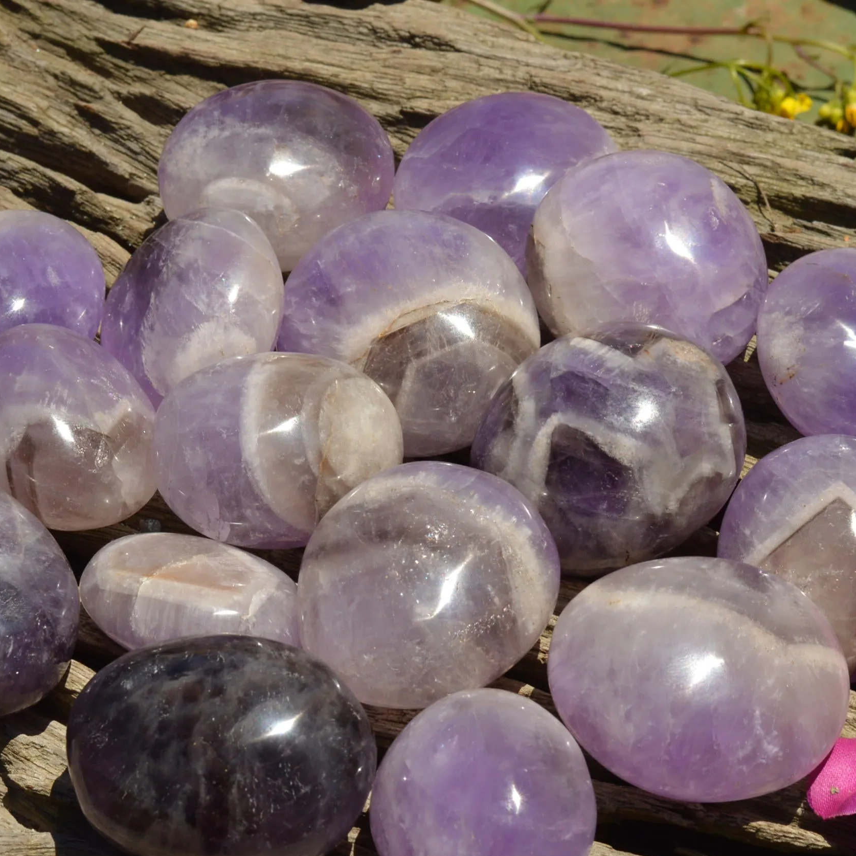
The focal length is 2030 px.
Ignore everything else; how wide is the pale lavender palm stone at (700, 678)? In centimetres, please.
4.0cm
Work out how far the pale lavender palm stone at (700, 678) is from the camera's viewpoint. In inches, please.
13.1in
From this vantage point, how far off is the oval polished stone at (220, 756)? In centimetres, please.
32.6cm
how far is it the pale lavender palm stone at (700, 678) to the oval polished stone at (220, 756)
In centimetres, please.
7.9cm
